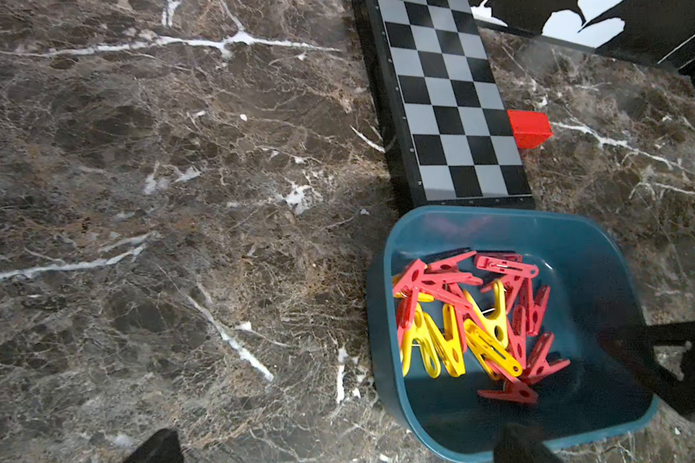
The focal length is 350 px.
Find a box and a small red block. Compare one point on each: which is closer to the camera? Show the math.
Box: at (600, 293), depth ≈ 33.2 cm
Small red block: at (529, 127), depth ≈ 39.1 cm
Comparison: 33.2 < 39.1
Closer to the camera: box
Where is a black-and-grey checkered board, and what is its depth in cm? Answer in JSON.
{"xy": [447, 85], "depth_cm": 36.9}
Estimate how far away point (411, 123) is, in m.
0.337
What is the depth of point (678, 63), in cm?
62.4
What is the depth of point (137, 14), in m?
0.315
